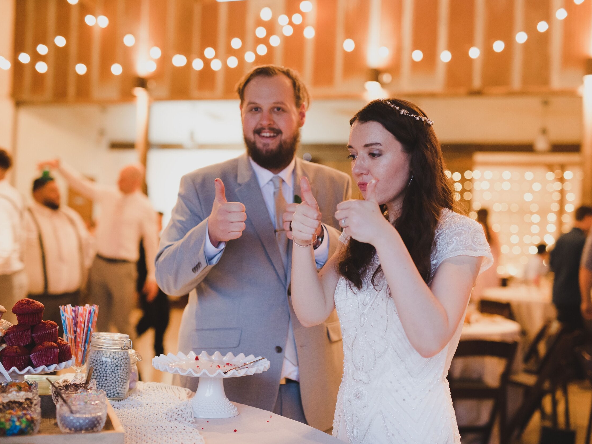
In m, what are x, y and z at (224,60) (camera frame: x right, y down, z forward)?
(-0.83, -1.88, 6.52)

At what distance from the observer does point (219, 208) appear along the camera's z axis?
165cm

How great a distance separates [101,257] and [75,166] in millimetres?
3911

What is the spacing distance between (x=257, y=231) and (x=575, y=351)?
2.29 metres

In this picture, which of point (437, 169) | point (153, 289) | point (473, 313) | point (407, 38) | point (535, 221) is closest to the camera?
point (437, 169)

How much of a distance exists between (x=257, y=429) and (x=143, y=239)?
386cm

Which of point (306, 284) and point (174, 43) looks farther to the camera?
point (174, 43)

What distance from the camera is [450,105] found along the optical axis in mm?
7212

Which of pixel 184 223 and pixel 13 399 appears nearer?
pixel 13 399

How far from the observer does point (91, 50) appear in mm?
6789

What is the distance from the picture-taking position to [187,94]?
21.8 ft

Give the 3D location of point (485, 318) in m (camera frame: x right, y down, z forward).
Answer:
(1.44, 0.73, 4.24)

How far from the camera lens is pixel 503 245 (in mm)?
10220

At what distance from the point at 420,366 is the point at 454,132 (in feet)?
27.4

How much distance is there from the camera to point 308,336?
1.93 metres

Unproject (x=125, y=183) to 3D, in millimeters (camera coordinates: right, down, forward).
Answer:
(-1477, -337, 4870)

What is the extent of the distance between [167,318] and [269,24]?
348 centimetres

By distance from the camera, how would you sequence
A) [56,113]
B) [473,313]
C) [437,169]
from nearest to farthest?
[437,169], [473,313], [56,113]

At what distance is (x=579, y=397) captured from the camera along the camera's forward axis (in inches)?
204

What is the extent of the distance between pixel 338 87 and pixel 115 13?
284 cm

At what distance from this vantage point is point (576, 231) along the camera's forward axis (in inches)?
222

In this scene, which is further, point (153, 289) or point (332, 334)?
point (153, 289)

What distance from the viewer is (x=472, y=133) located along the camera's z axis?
939 cm
